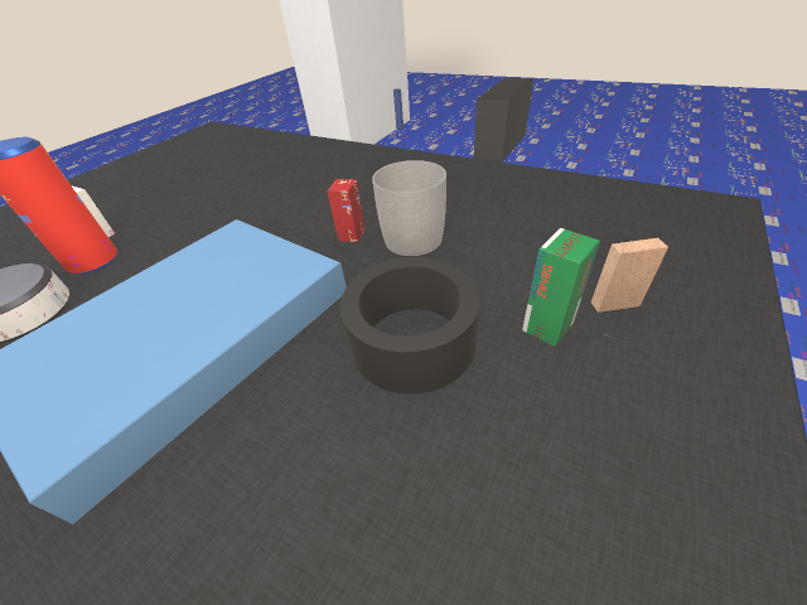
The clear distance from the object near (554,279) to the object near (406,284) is 39 mm.
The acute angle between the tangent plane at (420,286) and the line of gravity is 0 degrees.
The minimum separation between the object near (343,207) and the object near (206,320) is 61 mm.
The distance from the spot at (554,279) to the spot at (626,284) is 83 mm.
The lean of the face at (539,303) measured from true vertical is 0 degrees.
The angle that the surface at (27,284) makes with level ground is 1 degree.
